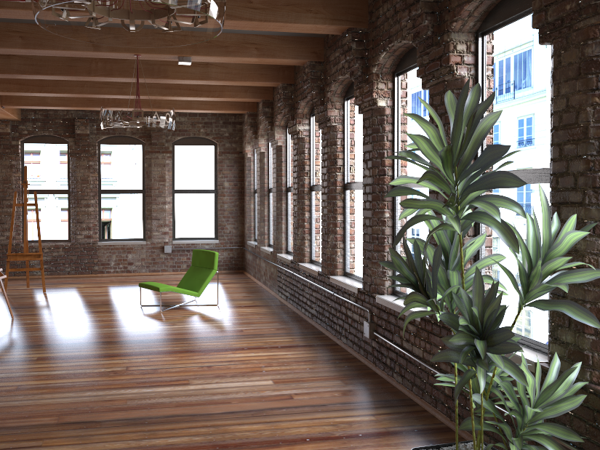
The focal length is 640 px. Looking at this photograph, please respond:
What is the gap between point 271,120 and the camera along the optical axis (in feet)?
33.4

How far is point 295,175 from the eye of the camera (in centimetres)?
889

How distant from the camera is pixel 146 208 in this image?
1310 centimetres

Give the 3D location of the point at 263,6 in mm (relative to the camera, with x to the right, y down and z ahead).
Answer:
(-321, -1922, 5642)

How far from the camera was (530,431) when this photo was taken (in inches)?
121

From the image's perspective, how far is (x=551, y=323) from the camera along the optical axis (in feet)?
11.2

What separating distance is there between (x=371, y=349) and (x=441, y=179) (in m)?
3.47

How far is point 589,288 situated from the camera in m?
3.13

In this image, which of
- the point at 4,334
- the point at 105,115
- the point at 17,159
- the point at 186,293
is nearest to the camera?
the point at 105,115

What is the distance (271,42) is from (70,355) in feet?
13.0

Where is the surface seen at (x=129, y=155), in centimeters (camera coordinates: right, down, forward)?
(-351, -142, 1308)

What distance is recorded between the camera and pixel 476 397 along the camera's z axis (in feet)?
10.2

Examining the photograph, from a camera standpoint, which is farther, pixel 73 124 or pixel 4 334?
pixel 73 124

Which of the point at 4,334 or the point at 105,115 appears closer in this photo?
the point at 105,115

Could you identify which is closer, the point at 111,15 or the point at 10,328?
the point at 111,15

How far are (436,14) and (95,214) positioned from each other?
9.86 meters

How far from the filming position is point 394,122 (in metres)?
5.82

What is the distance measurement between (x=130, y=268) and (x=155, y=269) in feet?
1.63

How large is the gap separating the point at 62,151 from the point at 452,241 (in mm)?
10973

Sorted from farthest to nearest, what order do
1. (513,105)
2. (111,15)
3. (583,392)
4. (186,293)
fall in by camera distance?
(186,293) → (513,105) → (583,392) → (111,15)

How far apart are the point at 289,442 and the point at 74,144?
996cm

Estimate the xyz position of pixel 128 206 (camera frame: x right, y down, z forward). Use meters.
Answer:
(-3.52, -0.37, 13.10)

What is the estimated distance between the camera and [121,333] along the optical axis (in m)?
7.45
